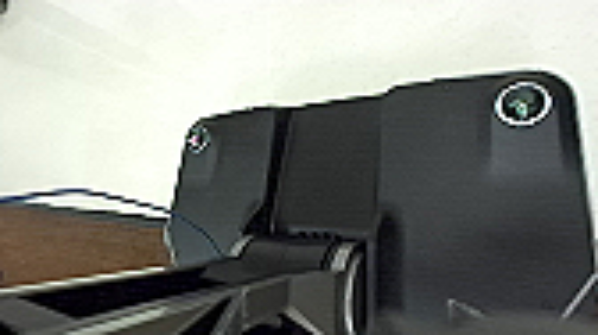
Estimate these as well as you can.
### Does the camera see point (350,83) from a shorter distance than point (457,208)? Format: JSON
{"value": false}

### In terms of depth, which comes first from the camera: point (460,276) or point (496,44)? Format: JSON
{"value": "point (460,276)"}

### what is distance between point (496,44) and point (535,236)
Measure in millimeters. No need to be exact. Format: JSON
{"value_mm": 493}

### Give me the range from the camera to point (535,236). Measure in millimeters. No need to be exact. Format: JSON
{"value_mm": 366}

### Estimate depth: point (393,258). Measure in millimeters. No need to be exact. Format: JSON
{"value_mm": 416}

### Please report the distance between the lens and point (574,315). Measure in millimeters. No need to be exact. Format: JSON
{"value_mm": 330}

